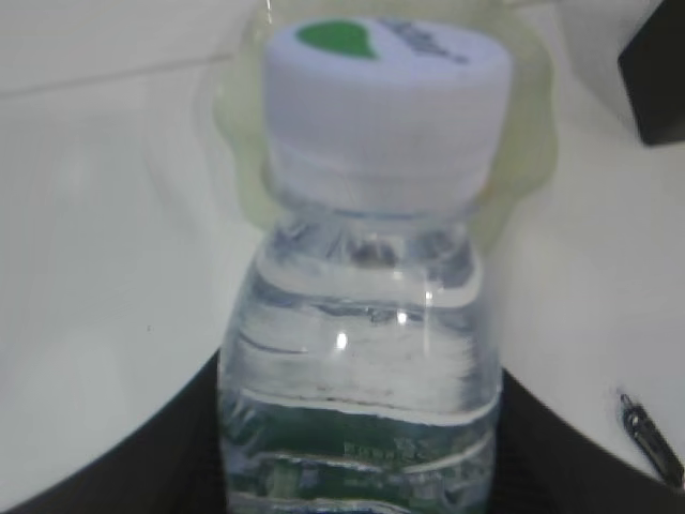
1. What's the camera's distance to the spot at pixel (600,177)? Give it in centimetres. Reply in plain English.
It's about 37.6 cm away.
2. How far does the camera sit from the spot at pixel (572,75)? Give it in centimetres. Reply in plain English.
I'd estimate 39.6 cm.
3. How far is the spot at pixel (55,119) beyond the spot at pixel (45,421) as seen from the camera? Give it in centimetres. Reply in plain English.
The spot at pixel (55,119) sits 5.5 cm further back.
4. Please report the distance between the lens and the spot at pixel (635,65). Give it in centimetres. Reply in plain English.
It's about 37.4 cm away.
